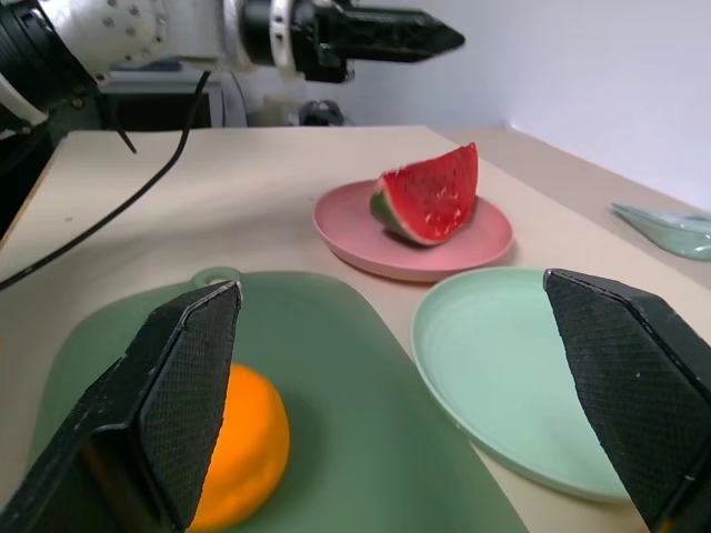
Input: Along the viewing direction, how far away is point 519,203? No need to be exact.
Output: roughly 55 cm
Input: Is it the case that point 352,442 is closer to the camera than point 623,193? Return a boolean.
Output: true
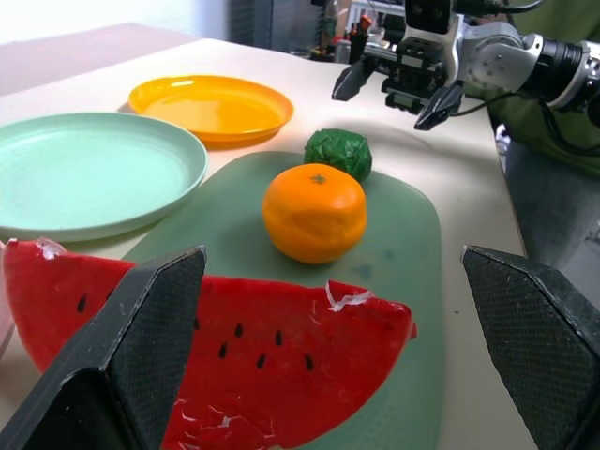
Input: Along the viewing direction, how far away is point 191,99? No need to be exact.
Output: roughly 49 cm
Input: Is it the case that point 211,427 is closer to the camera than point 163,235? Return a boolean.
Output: true
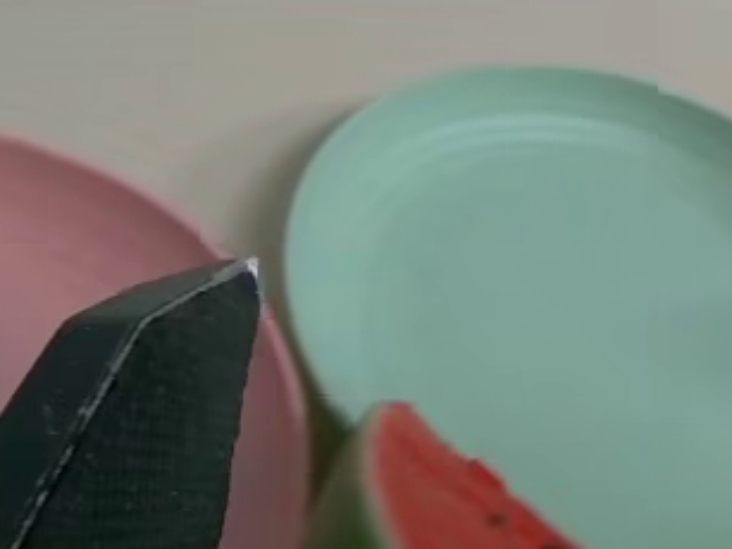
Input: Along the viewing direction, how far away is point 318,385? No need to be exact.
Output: roughly 24 cm
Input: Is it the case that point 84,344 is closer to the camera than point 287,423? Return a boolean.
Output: true
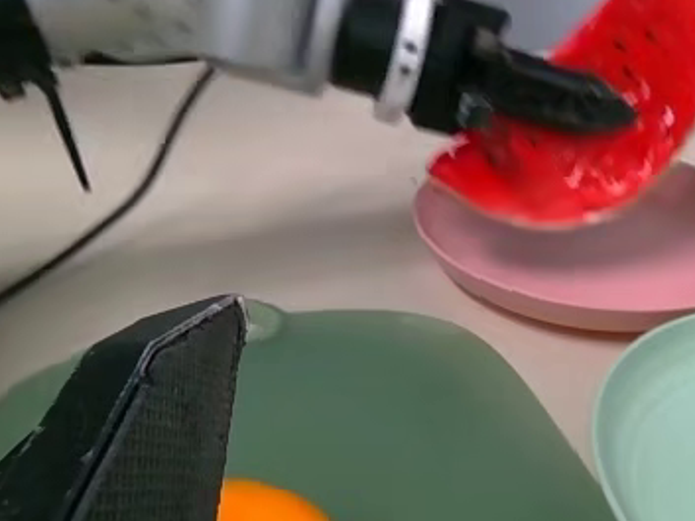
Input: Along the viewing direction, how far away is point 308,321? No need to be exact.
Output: roughly 36 cm
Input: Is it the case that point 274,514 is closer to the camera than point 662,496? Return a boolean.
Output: true
